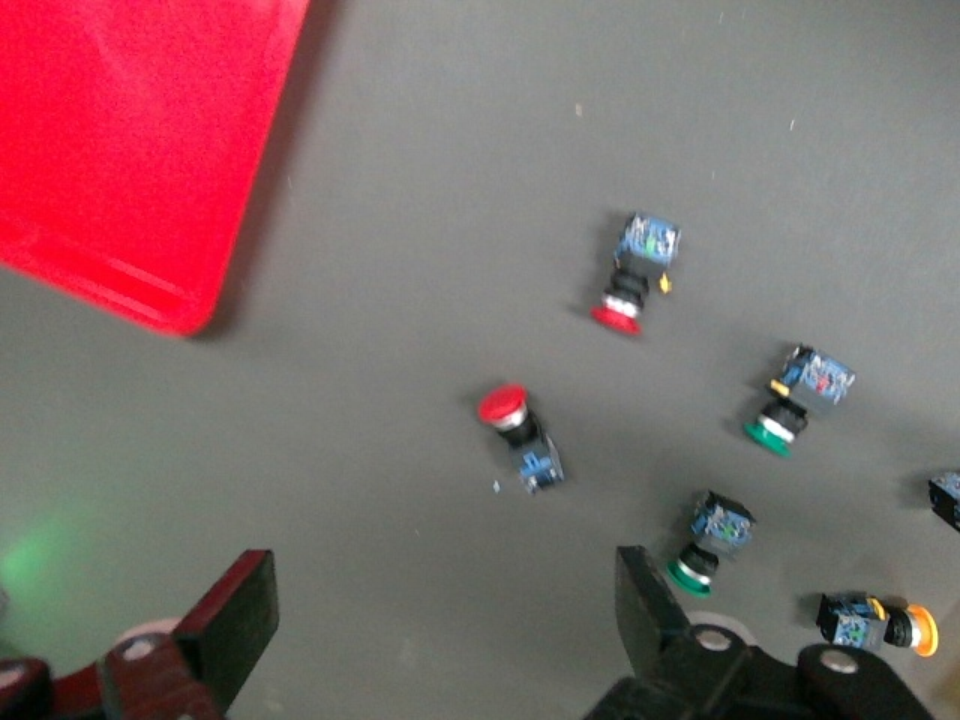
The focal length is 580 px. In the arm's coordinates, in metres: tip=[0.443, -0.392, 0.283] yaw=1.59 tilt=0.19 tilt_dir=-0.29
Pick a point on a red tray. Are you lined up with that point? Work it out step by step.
Red tray: at (138, 105)
Where the gripper would land: (492, 345)
Error right in the image ~ -0.246 m
Error up in the image ~ 0.177 m
Image right, in the arm's axes = (cos(yaw), sin(yaw)) = (cos(1.59), sin(1.59)) = (-0.019, 1.000)
Image up, in the arm's axes = (-sin(yaw), cos(yaw)) = (-1.000, -0.019)
Move = error right * image right + error up * image up = -0.246 * (-0.019, 1.000) + 0.177 * (-1.000, -0.019) = (-0.172, -0.249) m
Goal = tip + move = (0.443, -0.392) + (-0.172, -0.249) = (0.271, -0.641) m
Distance to move = sqrt((-0.172)**2 + (-0.249)**2) = 0.303 m
Lined up (within 0.02 m)? 0.303 >= 0.02, so no
